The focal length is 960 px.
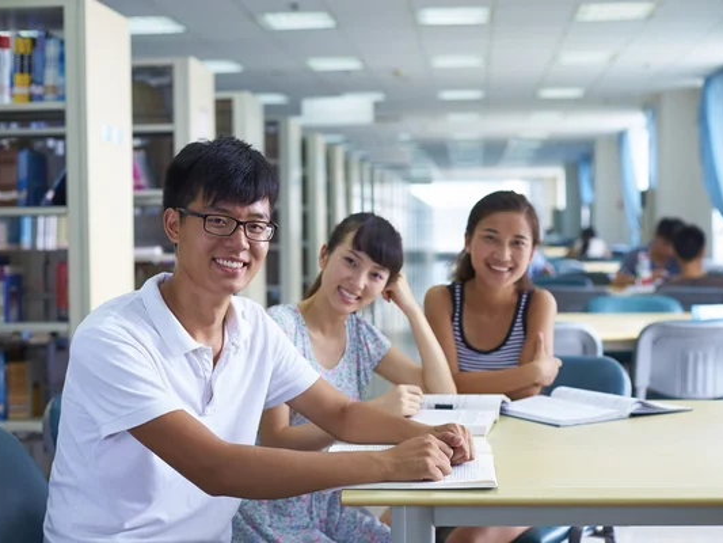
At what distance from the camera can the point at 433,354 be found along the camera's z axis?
2443mm

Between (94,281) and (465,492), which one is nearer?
(465,492)

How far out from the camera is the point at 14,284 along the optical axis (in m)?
4.04

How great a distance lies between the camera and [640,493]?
1.43 meters

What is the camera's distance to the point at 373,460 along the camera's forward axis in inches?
57.3

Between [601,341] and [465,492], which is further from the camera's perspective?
[601,341]

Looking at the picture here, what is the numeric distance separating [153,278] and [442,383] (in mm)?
1007

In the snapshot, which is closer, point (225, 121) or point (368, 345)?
point (368, 345)

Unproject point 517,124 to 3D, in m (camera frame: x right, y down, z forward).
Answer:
(2.55, -2.41, 15.68)

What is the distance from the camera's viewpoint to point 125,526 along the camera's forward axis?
1457 mm

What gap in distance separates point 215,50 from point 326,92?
290cm

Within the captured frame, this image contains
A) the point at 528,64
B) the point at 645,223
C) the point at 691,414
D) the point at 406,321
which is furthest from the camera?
the point at 645,223

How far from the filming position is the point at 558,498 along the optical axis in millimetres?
1414

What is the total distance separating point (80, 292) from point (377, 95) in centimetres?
867

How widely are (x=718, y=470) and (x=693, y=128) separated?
441 inches

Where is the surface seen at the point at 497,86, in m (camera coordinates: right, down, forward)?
(1.63, -2.22, 11.48)

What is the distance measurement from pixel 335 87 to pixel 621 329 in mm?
7998

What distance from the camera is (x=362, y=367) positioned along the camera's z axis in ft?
7.53

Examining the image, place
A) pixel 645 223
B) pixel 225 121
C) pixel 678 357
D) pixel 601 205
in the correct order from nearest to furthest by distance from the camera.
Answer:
pixel 678 357, pixel 225 121, pixel 645 223, pixel 601 205

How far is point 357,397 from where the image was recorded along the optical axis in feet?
7.50

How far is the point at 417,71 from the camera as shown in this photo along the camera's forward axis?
1035 centimetres

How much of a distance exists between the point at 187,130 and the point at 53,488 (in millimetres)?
3837

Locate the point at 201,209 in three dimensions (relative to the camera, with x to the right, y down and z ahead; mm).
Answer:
(-262, -101, 1563)
